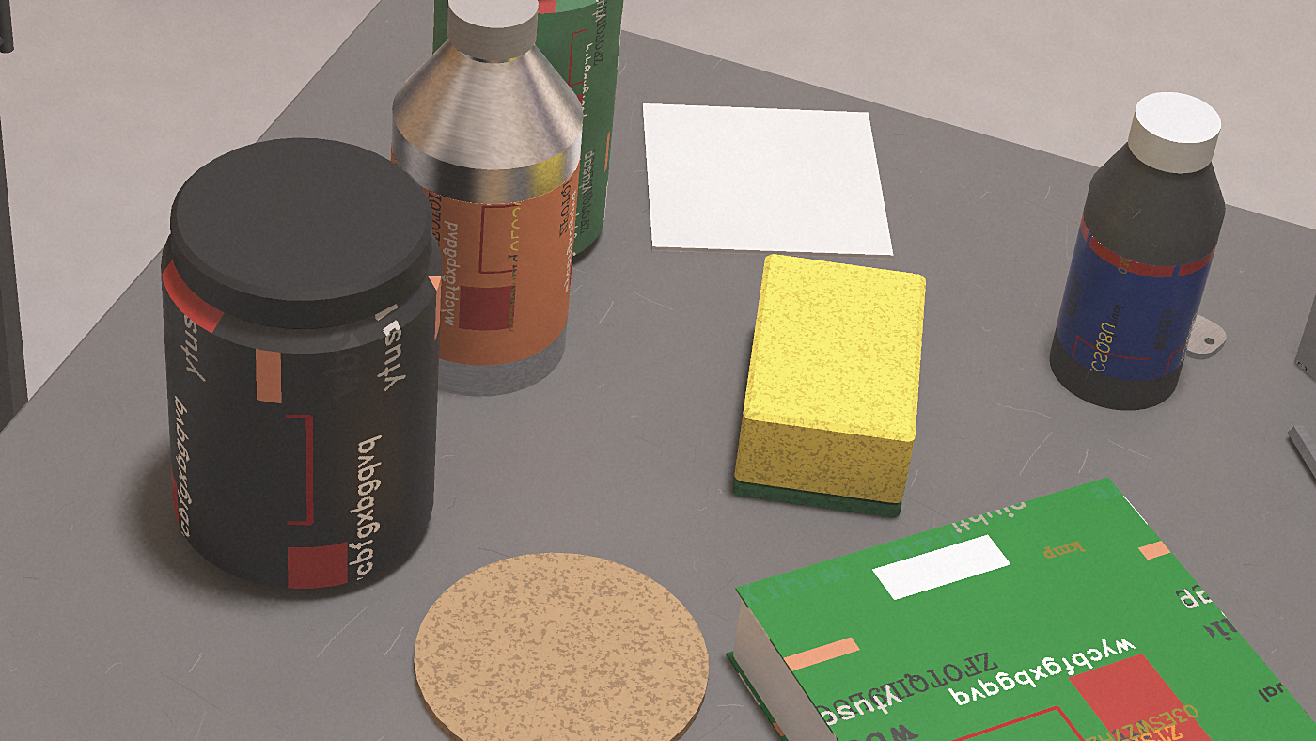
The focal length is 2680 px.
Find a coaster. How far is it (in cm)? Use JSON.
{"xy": [560, 654], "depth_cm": 86.7}
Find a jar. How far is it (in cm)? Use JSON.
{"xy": [302, 361], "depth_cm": 81.2}
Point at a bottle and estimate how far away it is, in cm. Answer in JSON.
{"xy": [1141, 259], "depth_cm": 94.1}
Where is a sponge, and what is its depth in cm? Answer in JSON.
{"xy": [832, 386], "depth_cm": 92.4}
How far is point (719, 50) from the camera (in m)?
2.66
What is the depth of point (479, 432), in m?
0.95
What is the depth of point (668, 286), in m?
1.02
